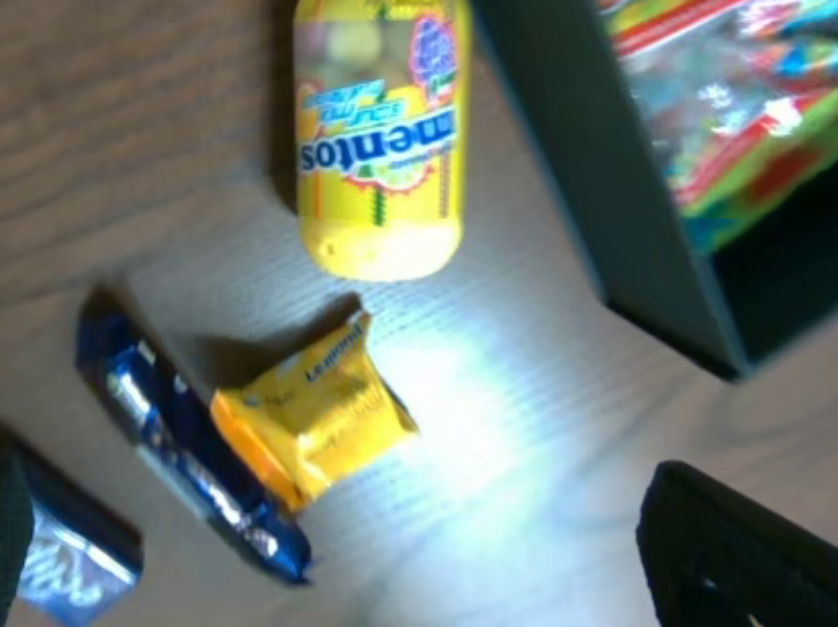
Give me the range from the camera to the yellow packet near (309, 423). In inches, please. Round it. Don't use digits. Ten inches
